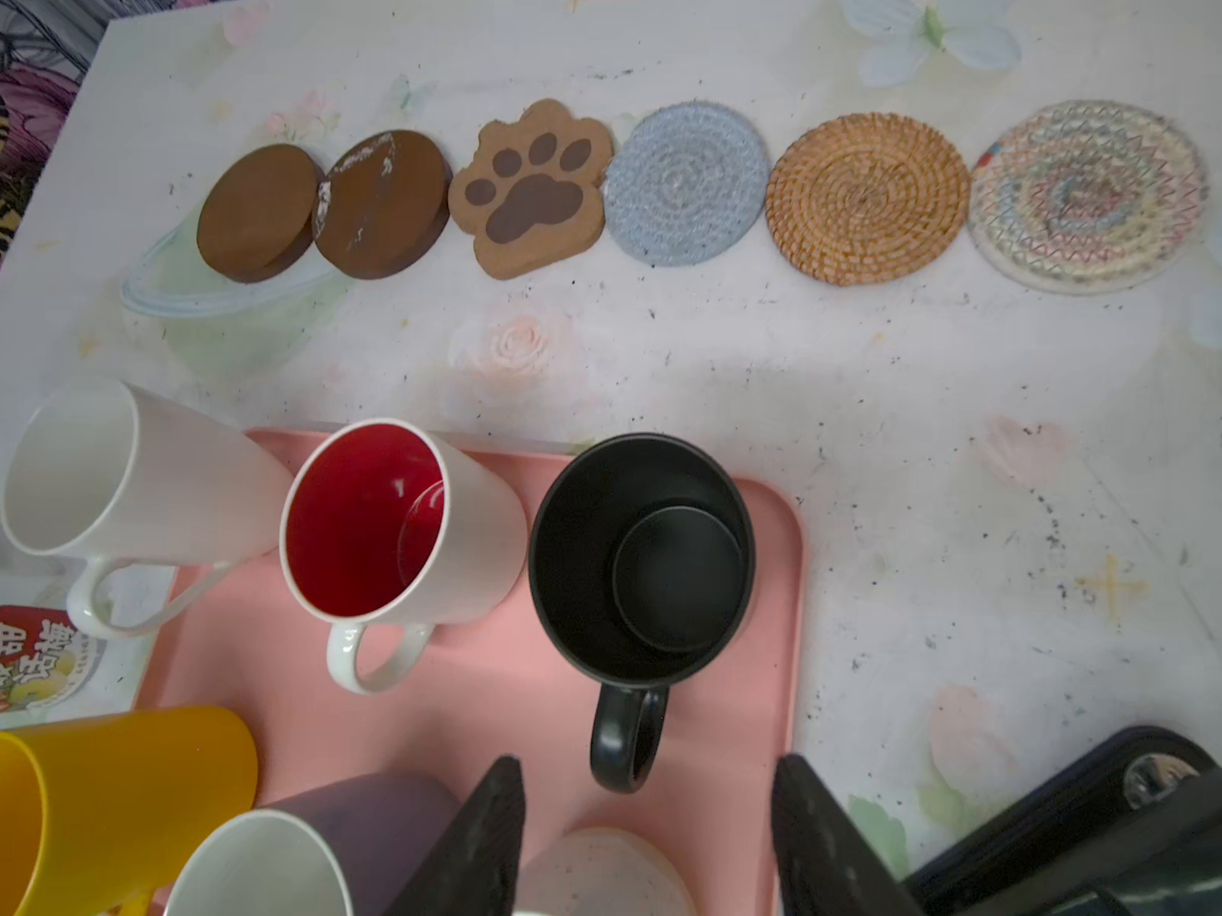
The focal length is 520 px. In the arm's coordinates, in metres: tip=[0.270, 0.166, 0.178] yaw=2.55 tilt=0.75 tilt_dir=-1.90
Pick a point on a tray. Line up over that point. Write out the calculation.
Tray: at (483, 703)
Going straight down, the gripper lands at: (723, 689)
Offset right in the picture: about -0.127 m
Offset up in the picture: about -0.008 m
Picture right, in the arm's axes = (cos(yaw), sin(yaw)) = (cos(2.55), sin(2.55)) = (-0.830, 0.558)
Picture up, in the arm's axes = (-sin(yaw), cos(yaw)) = (-0.558, -0.830)
Move = offset right * picture right + offset up * picture up = -0.127 * (-0.830, 0.558) + (-0.008) * (-0.558, -0.830) = (0.110, -0.064) m
Goal = tip + move = (0.270, 0.166) + (0.110, -0.064) = (0.380, 0.102) m
Distance to move = sqrt(0.110^2 + (-0.064)^2) = 0.127 m
Already lined up (within 0.02 m)? 0.127 >= 0.02, so no
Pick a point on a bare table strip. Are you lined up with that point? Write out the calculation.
Bare table strip: at (721, 360)
Going straight down, the gripper lands at: (723, 689)
Offset right in the picture: about 0.006 m
Offset up in the picture: about 0.164 m
Picture right, in the arm's axes = (cos(yaw), sin(yaw)) = (cos(2.55), sin(2.55)) = (-0.830, 0.558)
Picture up, in the arm's axes = (-sin(yaw), cos(yaw)) = (-0.558, -0.830)
Move = offset right * picture right + offset up * picture up = 0.006 * (-0.830, 0.558) + 0.164 * (-0.558, -0.830) = (-0.096, -0.133) m
Goal = tip + move = (0.270, 0.166) + (-0.096, -0.133) = (0.174, 0.033) m
Distance to move = sqrt((-0.096)^2 + (-0.133)^2) = 0.164 m
Lined up (within 0.02 m)? 0.164 >= 0.02, so no
